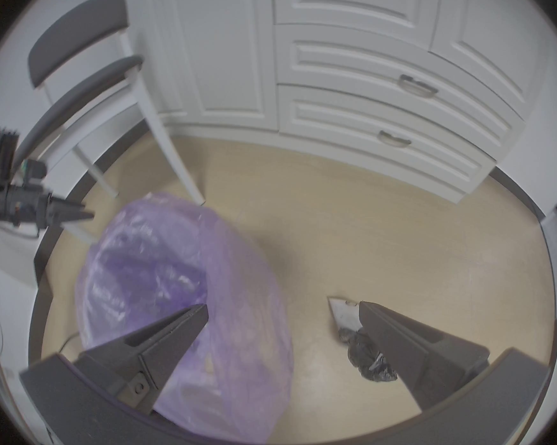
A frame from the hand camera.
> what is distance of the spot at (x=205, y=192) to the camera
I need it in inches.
The spot at (x=205, y=192) sits about 21in away.
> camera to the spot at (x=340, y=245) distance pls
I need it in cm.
Close to 42cm.
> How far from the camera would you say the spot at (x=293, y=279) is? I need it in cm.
38cm.
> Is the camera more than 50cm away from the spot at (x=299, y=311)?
No
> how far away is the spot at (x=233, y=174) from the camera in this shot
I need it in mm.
581mm from the camera.
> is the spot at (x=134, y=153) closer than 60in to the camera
Yes
